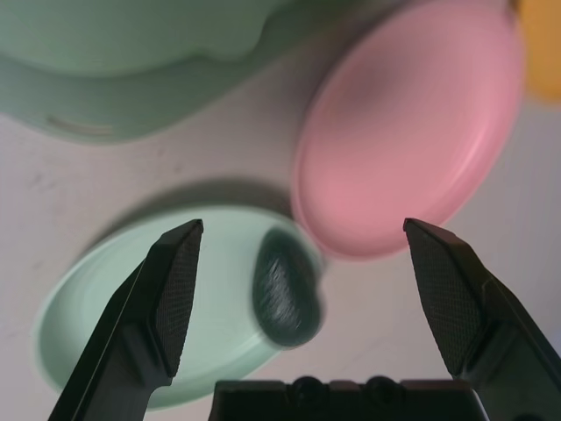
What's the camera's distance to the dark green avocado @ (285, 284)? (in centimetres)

25.7

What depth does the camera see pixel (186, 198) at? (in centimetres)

21.8

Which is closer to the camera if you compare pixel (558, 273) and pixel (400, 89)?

pixel (400, 89)

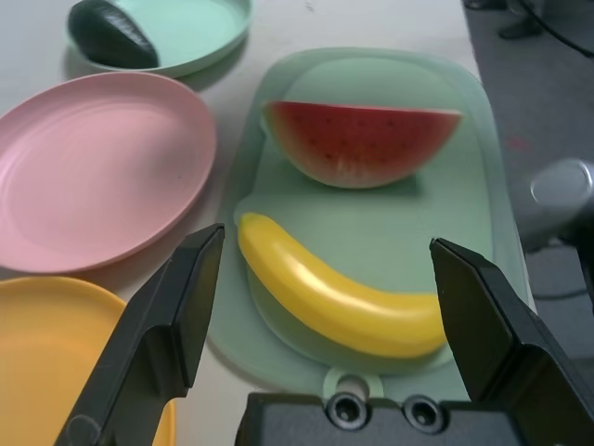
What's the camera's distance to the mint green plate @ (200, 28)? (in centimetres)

41.2

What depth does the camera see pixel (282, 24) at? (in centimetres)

41.8

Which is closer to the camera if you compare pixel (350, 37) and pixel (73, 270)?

pixel (73, 270)

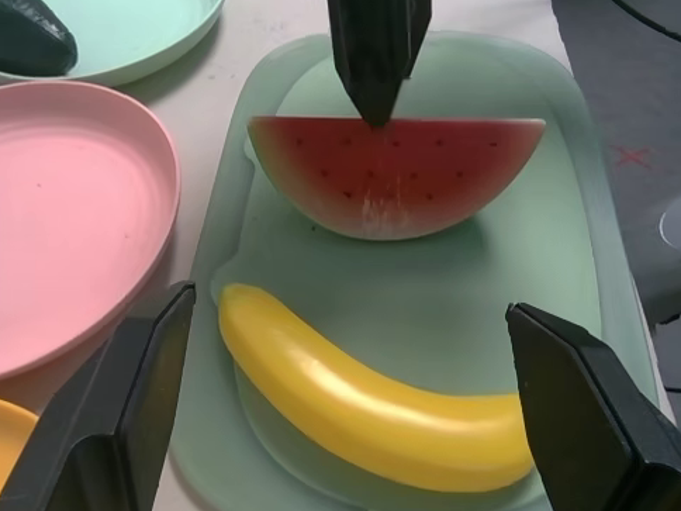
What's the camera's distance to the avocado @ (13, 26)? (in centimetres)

35.8

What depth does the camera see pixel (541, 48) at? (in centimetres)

39.2

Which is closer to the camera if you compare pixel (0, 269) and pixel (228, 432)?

pixel (228, 432)

